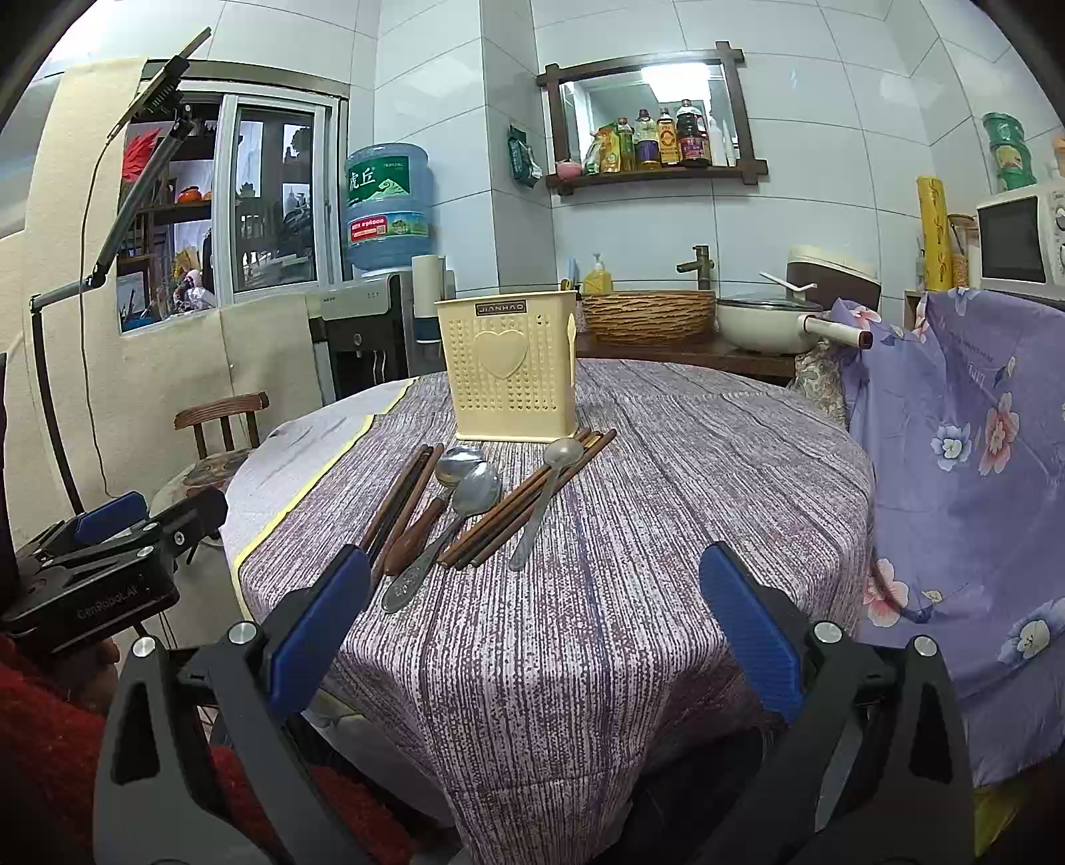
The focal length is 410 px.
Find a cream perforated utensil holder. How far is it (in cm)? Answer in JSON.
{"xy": [508, 346], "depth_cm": 39.9}
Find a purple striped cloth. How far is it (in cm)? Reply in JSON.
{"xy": [534, 689], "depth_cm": 15.6}
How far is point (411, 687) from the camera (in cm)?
15.8
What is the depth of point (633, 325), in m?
0.96
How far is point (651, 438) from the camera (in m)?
0.41
